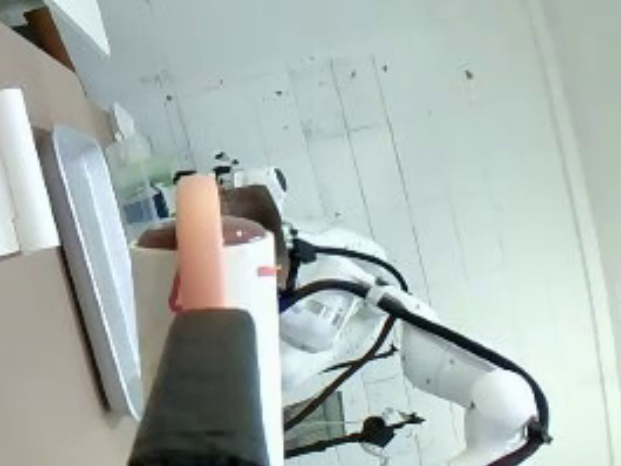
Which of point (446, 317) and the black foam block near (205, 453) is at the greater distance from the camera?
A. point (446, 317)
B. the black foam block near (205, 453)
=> A. point (446, 317)
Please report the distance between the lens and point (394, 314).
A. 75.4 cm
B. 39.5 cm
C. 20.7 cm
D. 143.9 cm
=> D. 143.9 cm
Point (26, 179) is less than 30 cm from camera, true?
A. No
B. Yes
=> A. No
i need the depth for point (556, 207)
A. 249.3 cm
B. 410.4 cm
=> B. 410.4 cm
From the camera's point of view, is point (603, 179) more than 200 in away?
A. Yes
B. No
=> B. No
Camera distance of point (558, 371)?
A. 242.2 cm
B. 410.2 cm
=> B. 410.2 cm
